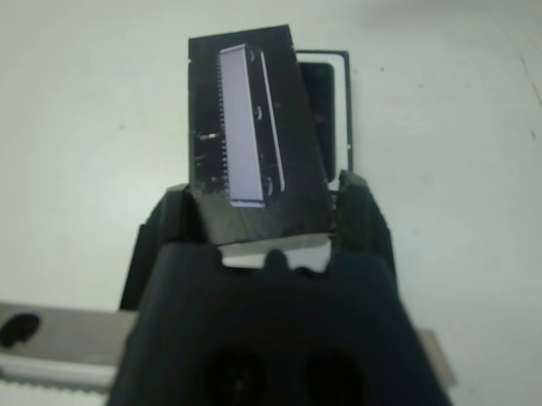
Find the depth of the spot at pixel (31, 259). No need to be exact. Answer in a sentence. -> The photo places the spot at pixel (31, 259) at a depth of 16 cm.
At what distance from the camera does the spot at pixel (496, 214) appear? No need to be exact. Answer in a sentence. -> The spot at pixel (496, 214) is at a depth of 15 cm.
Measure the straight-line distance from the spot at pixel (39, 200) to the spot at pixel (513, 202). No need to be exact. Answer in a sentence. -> The segment joining the spot at pixel (39, 200) and the spot at pixel (513, 202) has a length of 31 cm.
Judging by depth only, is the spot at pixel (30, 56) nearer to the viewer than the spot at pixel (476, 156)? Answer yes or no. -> no
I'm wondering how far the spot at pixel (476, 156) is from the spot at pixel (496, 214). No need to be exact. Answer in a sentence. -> The Euclidean distance from the spot at pixel (496, 214) to the spot at pixel (476, 156) measures 4 cm.
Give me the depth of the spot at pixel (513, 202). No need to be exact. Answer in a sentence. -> The camera is separated from the spot at pixel (513, 202) by 15 cm.
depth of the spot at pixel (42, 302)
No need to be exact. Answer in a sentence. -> In this image, the depth of the spot at pixel (42, 302) is roughly 15 cm.
